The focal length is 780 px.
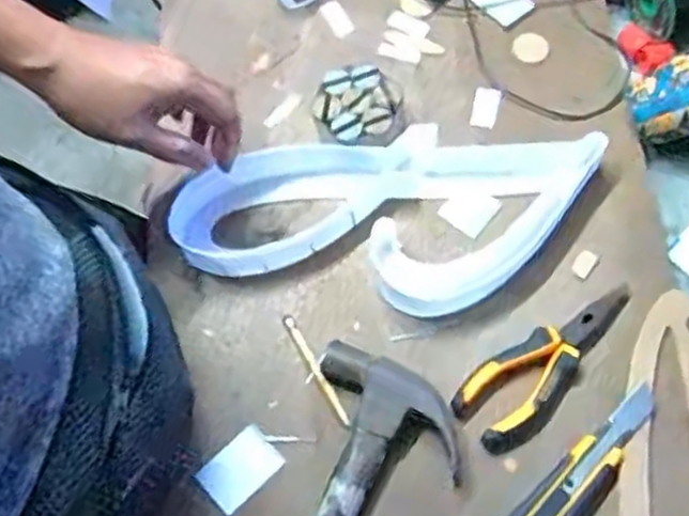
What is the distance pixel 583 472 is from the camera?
53.6 centimetres

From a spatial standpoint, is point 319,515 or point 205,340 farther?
point 205,340

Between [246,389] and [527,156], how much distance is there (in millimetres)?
286

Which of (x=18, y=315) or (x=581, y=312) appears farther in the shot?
(x=581, y=312)

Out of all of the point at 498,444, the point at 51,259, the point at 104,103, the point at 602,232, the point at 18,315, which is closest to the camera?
the point at 18,315

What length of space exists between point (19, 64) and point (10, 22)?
2.5cm

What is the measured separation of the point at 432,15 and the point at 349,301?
0.293m

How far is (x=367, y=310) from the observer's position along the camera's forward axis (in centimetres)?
61.3

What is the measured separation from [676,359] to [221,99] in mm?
384

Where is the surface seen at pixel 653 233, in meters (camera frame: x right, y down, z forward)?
(0.259, -0.021, 0.633)

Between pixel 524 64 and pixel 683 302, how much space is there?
0.252 metres

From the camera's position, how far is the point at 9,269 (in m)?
0.379

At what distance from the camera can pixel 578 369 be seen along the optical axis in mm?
567

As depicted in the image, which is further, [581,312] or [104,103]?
[581,312]

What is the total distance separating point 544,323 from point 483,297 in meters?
0.051

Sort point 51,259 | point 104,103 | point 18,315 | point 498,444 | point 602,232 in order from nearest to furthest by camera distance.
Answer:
point 18,315
point 51,259
point 104,103
point 498,444
point 602,232

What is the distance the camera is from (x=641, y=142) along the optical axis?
2.105 ft

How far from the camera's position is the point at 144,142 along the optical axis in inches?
20.73

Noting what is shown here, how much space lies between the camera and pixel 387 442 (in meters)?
0.551

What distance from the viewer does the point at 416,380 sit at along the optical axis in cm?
56.3

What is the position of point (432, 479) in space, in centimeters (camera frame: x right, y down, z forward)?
(6.4, 15.7, 56.1)

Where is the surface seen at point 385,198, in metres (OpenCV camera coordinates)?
(0.035, -0.050, 0.645)

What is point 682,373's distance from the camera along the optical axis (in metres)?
0.569
